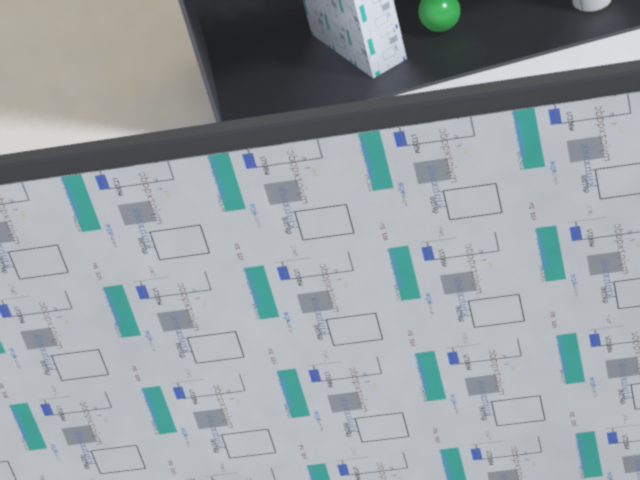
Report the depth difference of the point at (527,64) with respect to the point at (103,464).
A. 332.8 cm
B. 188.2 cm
B
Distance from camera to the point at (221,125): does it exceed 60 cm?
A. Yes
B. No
A
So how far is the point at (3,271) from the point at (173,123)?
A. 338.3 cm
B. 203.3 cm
B
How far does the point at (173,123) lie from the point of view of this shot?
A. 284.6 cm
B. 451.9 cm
A
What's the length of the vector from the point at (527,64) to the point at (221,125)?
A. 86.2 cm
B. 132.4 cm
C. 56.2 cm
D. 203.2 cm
D
